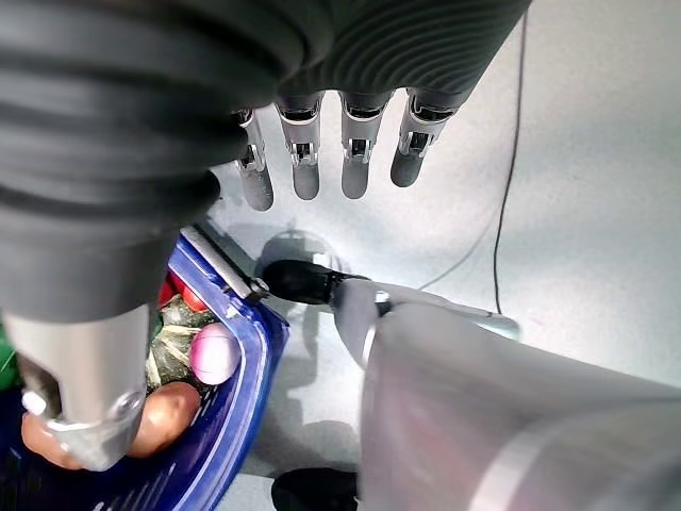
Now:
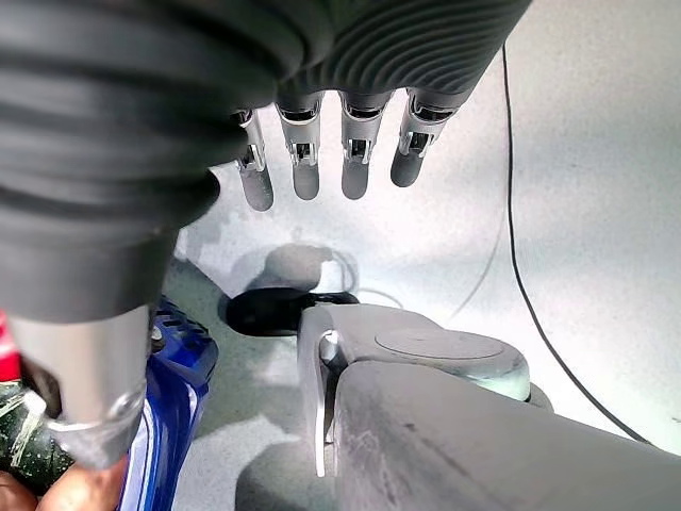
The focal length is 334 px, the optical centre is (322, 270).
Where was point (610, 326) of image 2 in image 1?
[594, 322]
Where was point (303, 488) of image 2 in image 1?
[318, 437]
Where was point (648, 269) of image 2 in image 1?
[635, 274]
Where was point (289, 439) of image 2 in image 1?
[308, 396]
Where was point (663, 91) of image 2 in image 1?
[668, 112]
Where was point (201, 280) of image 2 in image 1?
[241, 256]
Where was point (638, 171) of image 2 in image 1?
[636, 186]
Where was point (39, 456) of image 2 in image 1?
hidden
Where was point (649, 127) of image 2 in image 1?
[651, 145]
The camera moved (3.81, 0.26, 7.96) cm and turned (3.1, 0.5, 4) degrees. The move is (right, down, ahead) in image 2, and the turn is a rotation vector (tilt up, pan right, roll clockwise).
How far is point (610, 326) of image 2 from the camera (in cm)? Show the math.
Match in image 1: (594, 322)
Lens distortion: small
With the camera's turn undone = (594, 322) rotated by (-3.1, -0.5, -4) degrees = (595, 321)
Disparity in x = 595 − 610 = -15 px
Pixels from centre = 595 − 322 = 273 px
Depth = (focal length × move right − pixels from centre × move ahead) / disparity = (334 × 3.81 − 273 × 7.96) / (-15) = (1272.54 − 2173.08) / (-15) = -900.54 / (-15) = 60.0 cm
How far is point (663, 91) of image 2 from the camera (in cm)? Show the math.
Match in image 1: (668, 112)
Lens distortion: too large to triangulate
Depth ≈ 60.7 cm
